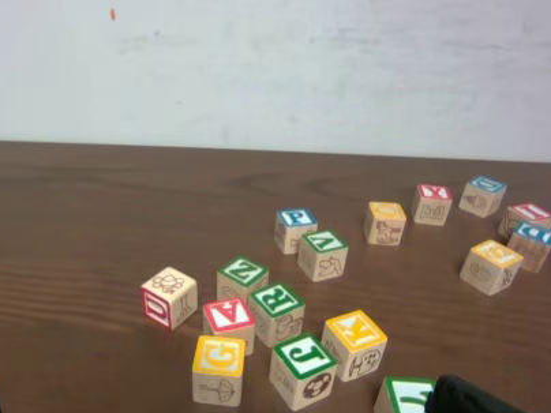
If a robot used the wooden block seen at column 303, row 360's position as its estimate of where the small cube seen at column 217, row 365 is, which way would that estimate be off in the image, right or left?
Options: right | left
right
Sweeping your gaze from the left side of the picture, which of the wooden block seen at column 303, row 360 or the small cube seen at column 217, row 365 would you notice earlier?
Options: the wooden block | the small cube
the small cube
